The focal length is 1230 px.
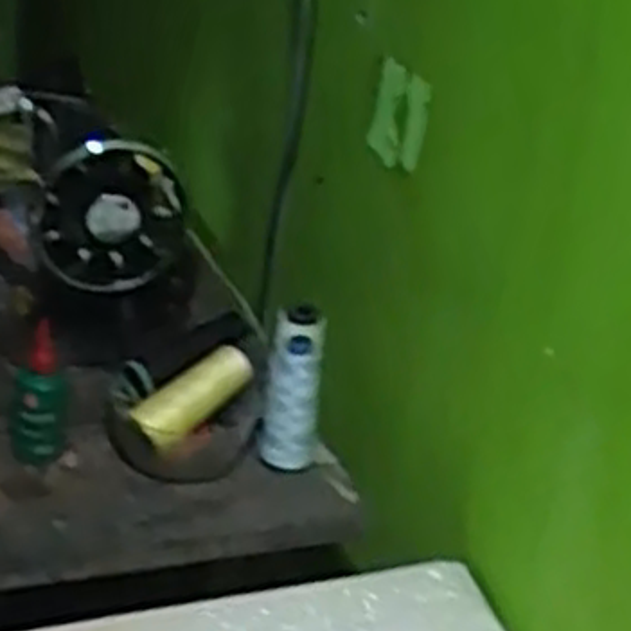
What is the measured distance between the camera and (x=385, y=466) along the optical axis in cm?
100.3

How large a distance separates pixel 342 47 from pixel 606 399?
415mm

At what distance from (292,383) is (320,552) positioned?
0.434 ft

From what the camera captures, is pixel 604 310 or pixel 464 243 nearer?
pixel 604 310

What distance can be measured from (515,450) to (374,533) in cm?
17.2

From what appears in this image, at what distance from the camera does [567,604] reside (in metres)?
0.86

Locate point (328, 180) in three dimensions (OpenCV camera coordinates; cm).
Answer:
(1.2, -12.6, 114.1)

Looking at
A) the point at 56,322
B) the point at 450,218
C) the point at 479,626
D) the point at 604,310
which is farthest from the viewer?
the point at 56,322

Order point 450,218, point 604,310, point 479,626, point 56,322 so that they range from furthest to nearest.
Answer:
point 56,322 → point 450,218 → point 479,626 → point 604,310

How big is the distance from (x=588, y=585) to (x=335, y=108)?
46.9 cm

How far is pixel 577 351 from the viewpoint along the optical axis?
76.2cm

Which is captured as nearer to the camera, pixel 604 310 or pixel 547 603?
pixel 604 310

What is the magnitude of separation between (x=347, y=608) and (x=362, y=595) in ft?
0.05

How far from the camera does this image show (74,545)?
3.034 ft

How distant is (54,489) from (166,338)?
206mm

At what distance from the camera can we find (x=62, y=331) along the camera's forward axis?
1.07 metres

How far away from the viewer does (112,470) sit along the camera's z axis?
0.99 meters

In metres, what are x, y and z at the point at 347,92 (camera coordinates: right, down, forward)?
(0.028, -0.193, 1.052)

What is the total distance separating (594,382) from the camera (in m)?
0.76

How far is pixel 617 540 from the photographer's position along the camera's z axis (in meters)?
0.79

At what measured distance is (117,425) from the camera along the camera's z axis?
990 mm

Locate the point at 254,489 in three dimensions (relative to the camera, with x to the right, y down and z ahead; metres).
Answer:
(-0.050, 0.141, 1.004)
